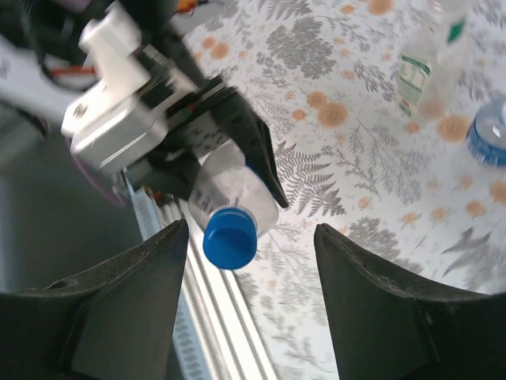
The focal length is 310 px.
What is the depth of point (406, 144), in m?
0.450
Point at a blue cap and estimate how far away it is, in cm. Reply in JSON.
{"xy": [230, 238], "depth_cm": 16.8}
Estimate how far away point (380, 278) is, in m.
0.081
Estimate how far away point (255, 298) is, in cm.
45.6
